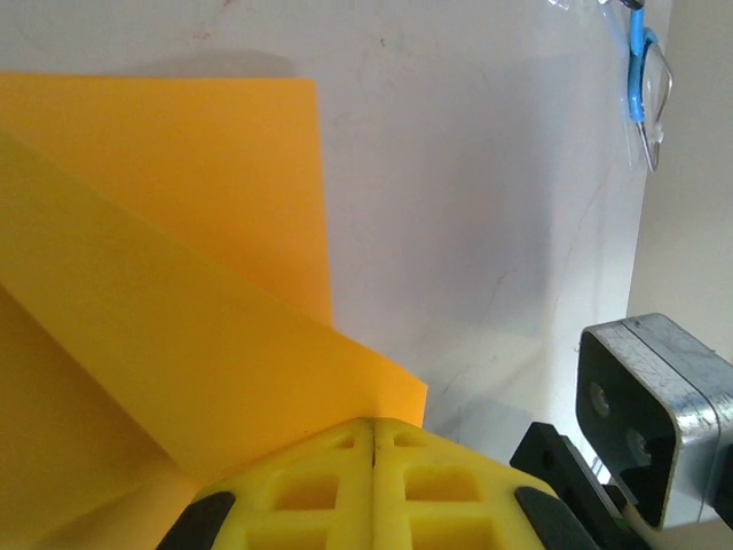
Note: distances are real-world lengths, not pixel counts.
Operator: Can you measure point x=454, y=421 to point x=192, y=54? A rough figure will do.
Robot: ~17 centimetres.
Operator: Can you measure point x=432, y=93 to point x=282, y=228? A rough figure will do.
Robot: ~8 centimetres.
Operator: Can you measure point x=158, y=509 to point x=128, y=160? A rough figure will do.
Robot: ~6 centimetres.
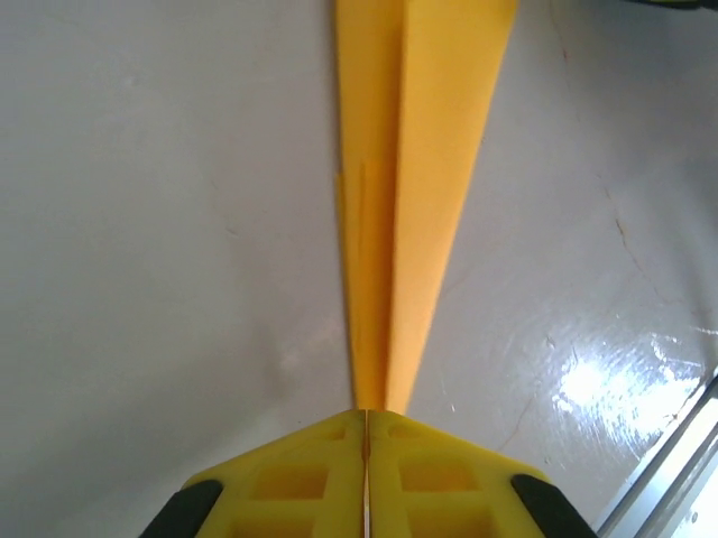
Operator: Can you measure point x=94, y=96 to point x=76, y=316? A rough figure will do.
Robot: ~4 centimetres.
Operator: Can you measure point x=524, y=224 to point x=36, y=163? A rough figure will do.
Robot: ~14 centimetres.
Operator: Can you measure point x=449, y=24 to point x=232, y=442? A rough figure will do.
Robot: ~13 centimetres.
